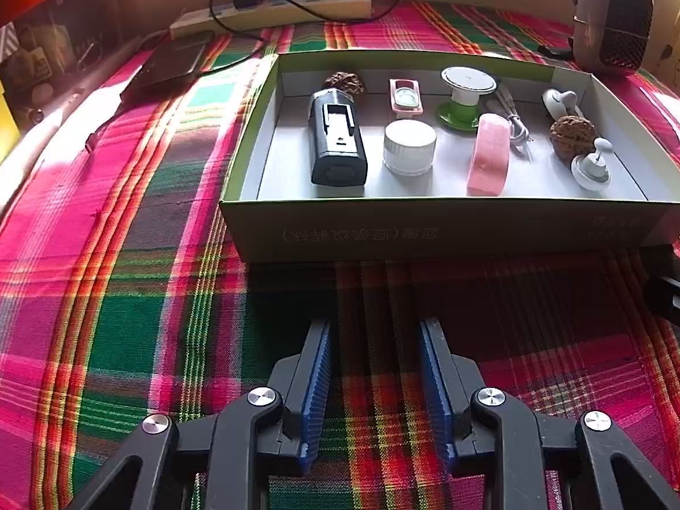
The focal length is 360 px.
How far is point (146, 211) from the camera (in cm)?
16.7
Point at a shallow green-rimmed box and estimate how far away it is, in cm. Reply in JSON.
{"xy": [461, 228], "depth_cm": 13.4}
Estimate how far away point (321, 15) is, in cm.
36.6
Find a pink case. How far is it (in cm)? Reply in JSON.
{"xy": [488, 155], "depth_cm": 16.3}
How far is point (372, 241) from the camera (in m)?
0.14
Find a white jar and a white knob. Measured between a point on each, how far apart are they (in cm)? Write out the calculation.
White jar: pixel (409, 147), depth: about 17.0 cm
White knob: pixel (592, 167), depth: about 17.2 cm
Gap across the image: about 10.7 cm
Depth gap = 17.2 - 17.0 = 0.2 cm
Straight-line distance = sqrt(gap across the image^2 + depth gap^2) = sqrt(10.7^2 + 0.2^2) = 10.7 cm
